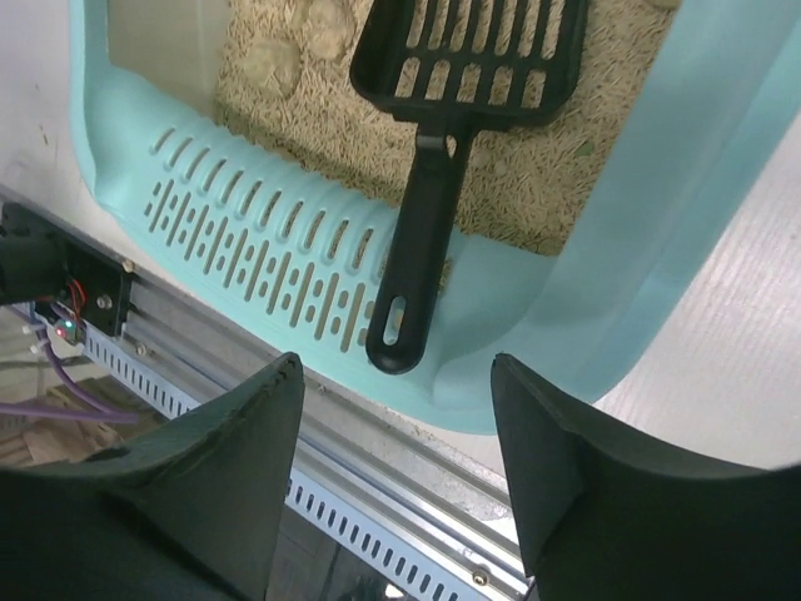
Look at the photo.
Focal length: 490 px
**Question:** If the grate near column 252, row 239 is handed over to where the metal rail near column 377, row 502 sits, which way does it travel in the image, right or left?
(A) right (B) left
**Answer:** A

**Question:** In top-left-origin pixel coordinates, is the y of the grate near column 252, row 239 minus the y of the metal rail near column 377, row 502 negative or positive?
(A) positive (B) negative
**Answer:** B

**Question:** With pixel x increasing to the right, is the grate near column 252, row 239's x-coordinate minus the image centre's x negative or positive?
(A) negative (B) positive
**Answer:** A

